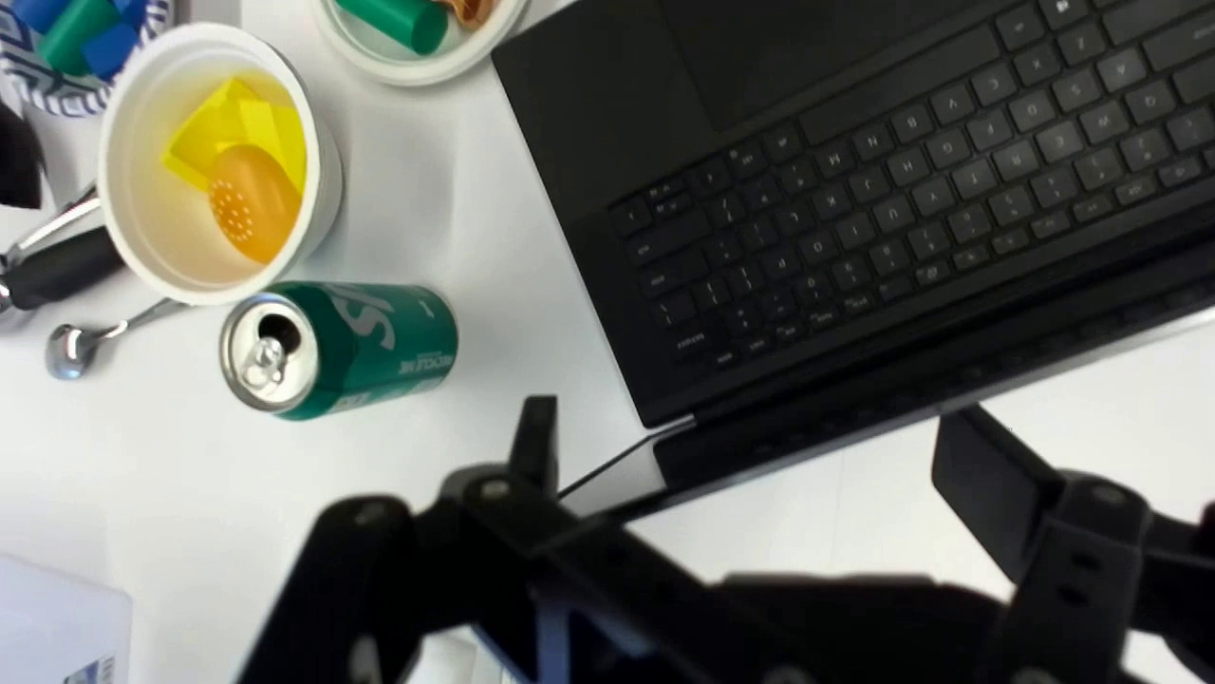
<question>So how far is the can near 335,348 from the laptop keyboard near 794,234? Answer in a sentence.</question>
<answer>My estimate is 22.7 centimeters.</answer>
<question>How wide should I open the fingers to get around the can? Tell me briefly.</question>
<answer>Approximately 6.0 centimeters.</answer>
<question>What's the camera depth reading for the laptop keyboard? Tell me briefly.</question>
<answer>Looks like 35.3 centimeters.</answer>
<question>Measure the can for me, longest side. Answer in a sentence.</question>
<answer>I'd guess 12.4 centimeters.</answer>
